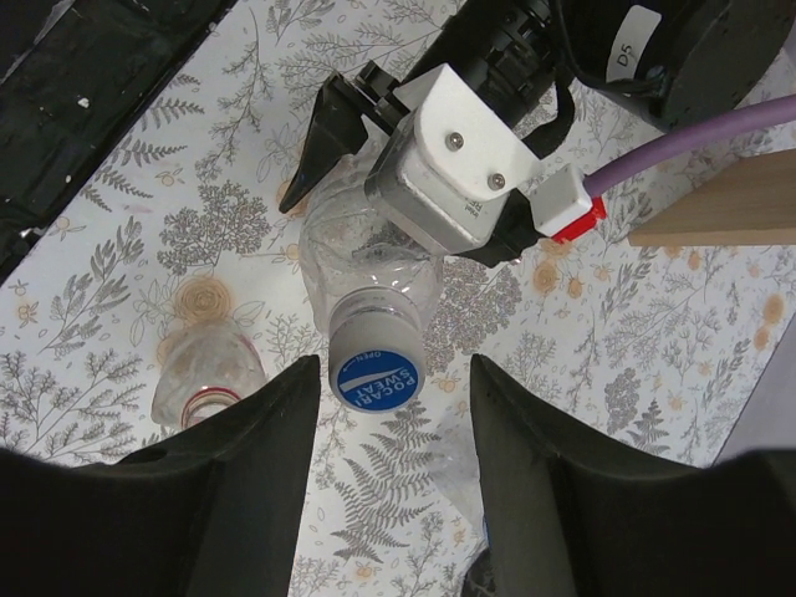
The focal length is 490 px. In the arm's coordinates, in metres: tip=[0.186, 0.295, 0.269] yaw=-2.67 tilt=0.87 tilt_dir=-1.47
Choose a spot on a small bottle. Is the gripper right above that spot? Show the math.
Small bottle: pixel (212, 367)
Going straight down, the gripper lands at: (393, 366)
Error right in the picture ≈ -0.048 m
Error up in the picture ≈ -0.022 m
Picture right, in the arm's axes = (cos(yaw), sin(yaw)) = (cos(-2.67), sin(-2.67)) = (-0.891, -0.454)
Picture up, in the arm's axes = (-sin(yaw), cos(yaw)) = (0.454, -0.891)
Move = error right · picture right + error up · picture up = -0.048 · (-0.891, -0.454) + (-0.022) · (0.454, -0.891) = (0.033, 0.041) m
Target = tip + move = (0.186, 0.295) + (0.033, 0.041) = (0.219, 0.336) m
Distance to move = √(0.033² + 0.041²) = 0.053 m
Lined up (within 0.02 m)? 0.053 ≥ 0.02, so no
